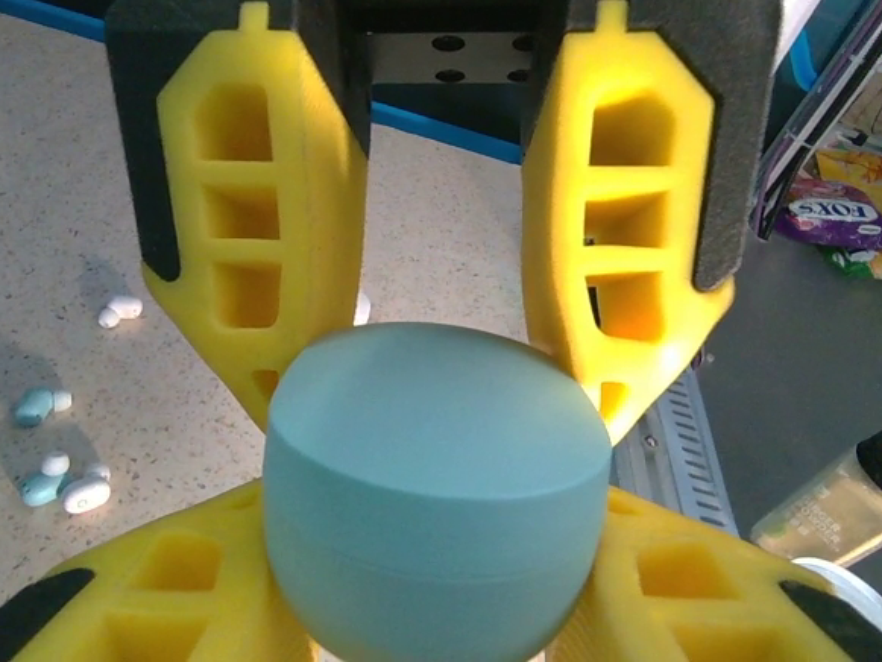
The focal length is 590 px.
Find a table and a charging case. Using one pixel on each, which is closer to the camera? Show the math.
Table: at (31, 146), depth: about 49.0 cm
Charging case: at (439, 497), depth: about 5.4 cm
Depths: 5.4 < 49.0
Closer to the camera: charging case
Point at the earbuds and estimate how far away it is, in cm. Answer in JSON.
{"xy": [123, 308], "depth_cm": 37.7}
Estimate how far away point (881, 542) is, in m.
0.321
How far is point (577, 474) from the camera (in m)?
0.061
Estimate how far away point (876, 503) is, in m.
0.313
